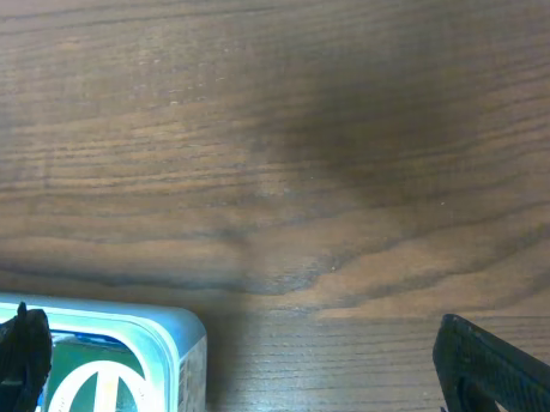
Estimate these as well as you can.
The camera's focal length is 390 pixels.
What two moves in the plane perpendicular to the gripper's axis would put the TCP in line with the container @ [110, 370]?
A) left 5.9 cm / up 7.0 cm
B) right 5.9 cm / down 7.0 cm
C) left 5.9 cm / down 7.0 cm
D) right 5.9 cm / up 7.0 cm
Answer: C
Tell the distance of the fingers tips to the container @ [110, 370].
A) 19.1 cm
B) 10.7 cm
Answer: B
